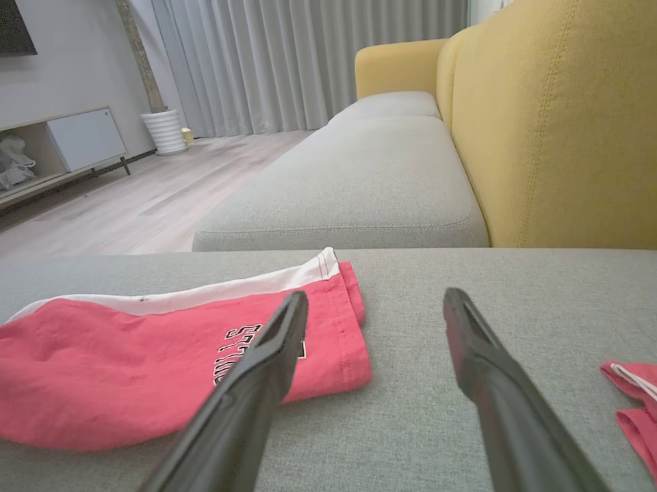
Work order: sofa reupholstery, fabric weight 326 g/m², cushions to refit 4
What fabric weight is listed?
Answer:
326 g/m²
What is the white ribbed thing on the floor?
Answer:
It is a plant pot with a trunk rising from it.
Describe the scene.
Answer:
A gripper with two dark fingers reaches over a grey upholstered surface in a living room, with a piece of red and white fabric lying on the left and a bit more at the right edge. Beyond it are a long grey seat and yellow sofa upholstery. Grey curtains, a white planter and a low cabinet are in the background.
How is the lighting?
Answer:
The room is evenly lit with soft, bright light.
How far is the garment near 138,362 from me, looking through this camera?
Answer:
Around 252 mm.
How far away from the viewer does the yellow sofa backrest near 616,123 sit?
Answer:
Around 368 mm.
